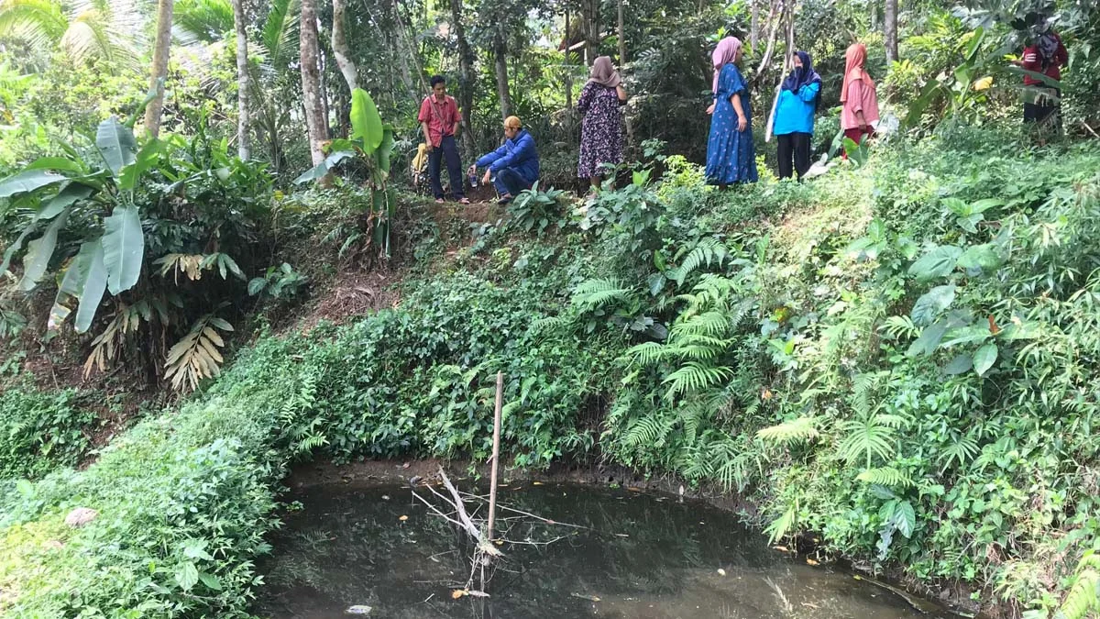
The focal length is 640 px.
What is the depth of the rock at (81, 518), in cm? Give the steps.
Endpoints: (65, 524), (96, 511)
Physical size ≈ 23.0 cm
Size in pixels = √((96 - 65)² + (524 - 511)²) = 34 px
Distance from the camera = focal length × physical size / size in pixels = 640 × 23.0 / 34 = 432.9 cm
